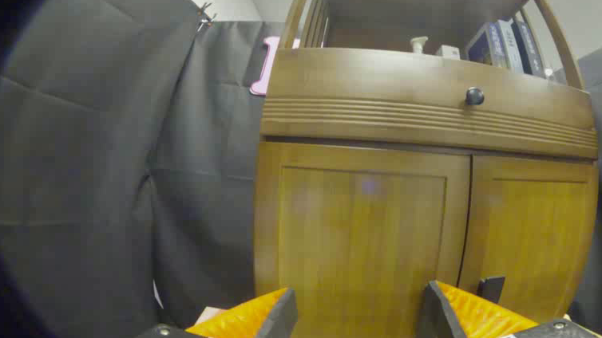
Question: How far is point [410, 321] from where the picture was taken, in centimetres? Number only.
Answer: 21.5

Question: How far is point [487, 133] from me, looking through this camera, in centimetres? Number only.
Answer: 20.7

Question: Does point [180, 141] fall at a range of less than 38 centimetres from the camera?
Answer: nope

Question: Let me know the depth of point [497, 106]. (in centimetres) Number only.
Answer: 20.5

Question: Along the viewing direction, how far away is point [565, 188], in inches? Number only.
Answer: 7.2

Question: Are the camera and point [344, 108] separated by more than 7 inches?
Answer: yep

